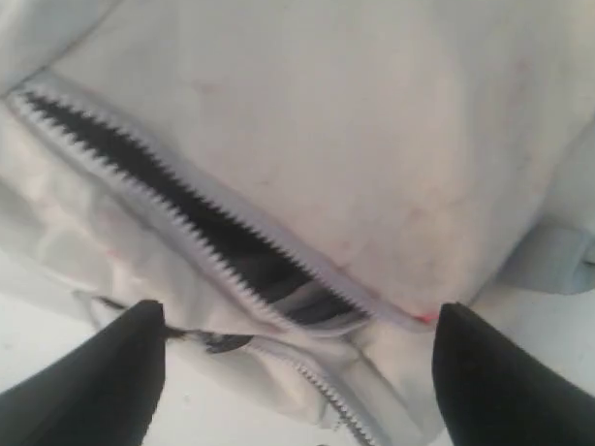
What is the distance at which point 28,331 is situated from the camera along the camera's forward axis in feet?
0.908

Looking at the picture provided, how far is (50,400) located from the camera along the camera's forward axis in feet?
0.240

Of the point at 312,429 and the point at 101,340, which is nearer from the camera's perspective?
the point at 101,340

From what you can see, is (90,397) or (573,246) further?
(573,246)

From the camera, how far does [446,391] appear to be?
0.113m

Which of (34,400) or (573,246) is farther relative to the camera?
(573,246)

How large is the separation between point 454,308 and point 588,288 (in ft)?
0.744

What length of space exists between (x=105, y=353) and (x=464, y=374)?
72mm

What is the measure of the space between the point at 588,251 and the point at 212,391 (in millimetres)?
238

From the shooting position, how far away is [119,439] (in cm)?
9.3

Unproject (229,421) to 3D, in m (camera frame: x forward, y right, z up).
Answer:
(0.291, -0.041, -0.118)

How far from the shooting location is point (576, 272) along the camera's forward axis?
0.955ft

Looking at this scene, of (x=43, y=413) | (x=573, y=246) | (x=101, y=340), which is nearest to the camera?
(x=43, y=413)

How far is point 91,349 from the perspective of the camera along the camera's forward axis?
91mm

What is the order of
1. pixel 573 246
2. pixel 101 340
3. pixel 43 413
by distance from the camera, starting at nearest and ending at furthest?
1. pixel 43 413
2. pixel 101 340
3. pixel 573 246

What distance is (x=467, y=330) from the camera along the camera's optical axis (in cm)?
10.3

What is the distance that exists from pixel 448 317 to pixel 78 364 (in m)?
0.078

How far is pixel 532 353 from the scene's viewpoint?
0.994 feet

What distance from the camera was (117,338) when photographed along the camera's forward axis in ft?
0.308

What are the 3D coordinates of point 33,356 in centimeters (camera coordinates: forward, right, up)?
(27.9, -15.1, -7.6)

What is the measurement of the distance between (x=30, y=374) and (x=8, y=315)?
0.036 meters

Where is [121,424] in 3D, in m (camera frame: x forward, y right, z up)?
(0.093, -0.034, -0.038)

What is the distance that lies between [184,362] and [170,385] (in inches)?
0.64
